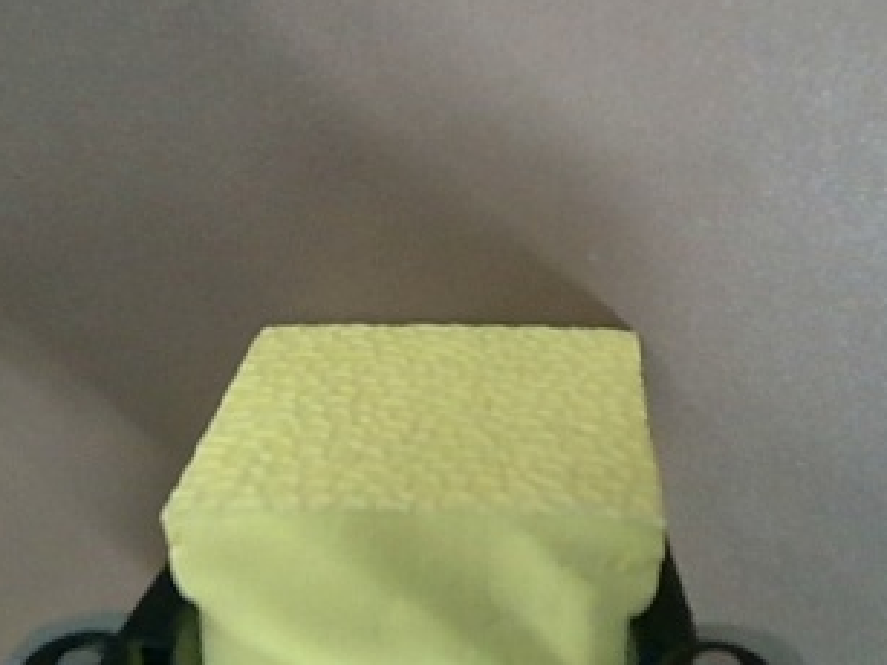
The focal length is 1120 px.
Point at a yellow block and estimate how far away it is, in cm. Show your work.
Pixel: (417, 516)
Edge pixels: (186, 594), (651, 594)
Size in the image = 651 - 186 = 465 px
Real size ≈ 5.4 cm
Distance from the camera = focal length × real size / size in the image = 1120 × 5.4 / 465 = 13.0 cm
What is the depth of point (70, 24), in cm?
17.3
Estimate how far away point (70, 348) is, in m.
0.18
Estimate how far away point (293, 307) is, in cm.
18.1
